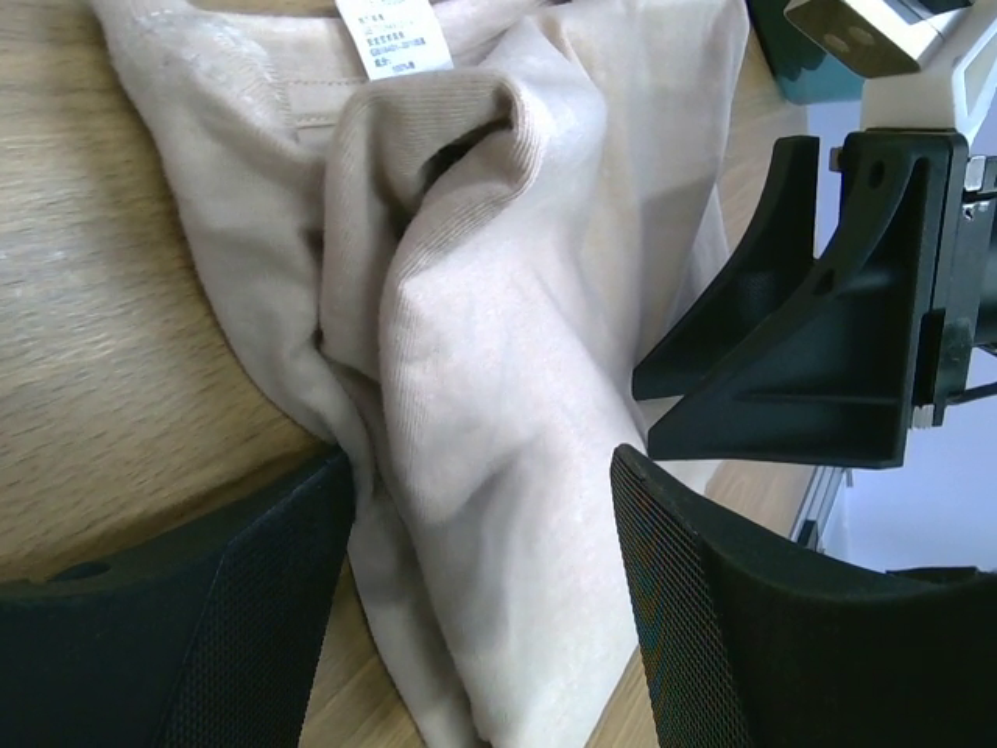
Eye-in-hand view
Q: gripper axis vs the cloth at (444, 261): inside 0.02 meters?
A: No.
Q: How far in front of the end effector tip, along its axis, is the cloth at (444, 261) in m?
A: 0.017
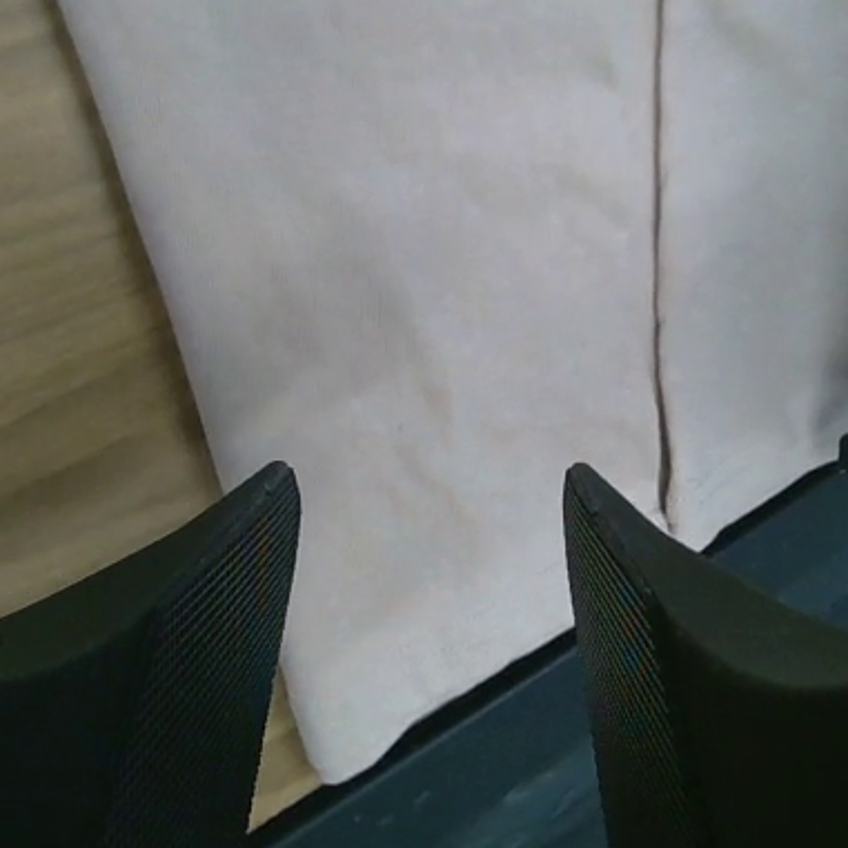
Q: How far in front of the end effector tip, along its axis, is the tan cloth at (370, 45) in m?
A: 0.084
